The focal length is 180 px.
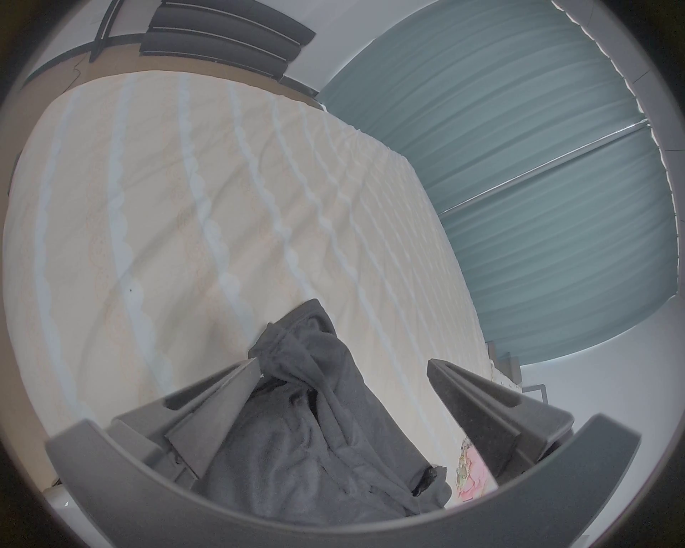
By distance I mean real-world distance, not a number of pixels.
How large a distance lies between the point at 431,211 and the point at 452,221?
486 mm

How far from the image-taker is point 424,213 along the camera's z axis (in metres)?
0.755

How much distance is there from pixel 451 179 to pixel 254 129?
1422mm

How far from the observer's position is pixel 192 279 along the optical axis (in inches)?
4.75

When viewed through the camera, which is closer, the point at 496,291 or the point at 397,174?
the point at 397,174

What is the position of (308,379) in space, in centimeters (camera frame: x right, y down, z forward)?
(-2.9, 9.0, 14.3)

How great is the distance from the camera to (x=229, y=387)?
0.217 feet

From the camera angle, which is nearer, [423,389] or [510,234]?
[423,389]

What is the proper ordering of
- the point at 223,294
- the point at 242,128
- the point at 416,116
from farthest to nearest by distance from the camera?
1. the point at 416,116
2. the point at 242,128
3. the point at 223,294

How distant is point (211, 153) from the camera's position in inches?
6.20

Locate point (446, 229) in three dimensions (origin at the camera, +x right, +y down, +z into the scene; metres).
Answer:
(0.808, -0.345, 1.295)

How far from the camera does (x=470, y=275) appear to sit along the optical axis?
131.6 centimetres

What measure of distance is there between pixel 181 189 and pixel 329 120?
1.299 feet

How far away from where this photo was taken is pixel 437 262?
0.638 m

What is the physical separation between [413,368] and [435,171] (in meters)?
1.434

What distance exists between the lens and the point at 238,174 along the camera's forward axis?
179 mm

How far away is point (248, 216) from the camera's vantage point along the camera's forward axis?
0.175 metres

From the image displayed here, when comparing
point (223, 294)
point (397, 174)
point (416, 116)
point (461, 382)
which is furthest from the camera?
point (416, 116)

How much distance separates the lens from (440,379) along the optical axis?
0.076 metres

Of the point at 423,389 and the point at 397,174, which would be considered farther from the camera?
the point at 397,174

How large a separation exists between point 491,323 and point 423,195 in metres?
1.309

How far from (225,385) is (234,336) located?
7.8 cm

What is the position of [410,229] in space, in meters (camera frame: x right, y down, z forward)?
(0.203, -0.134, 0.523)
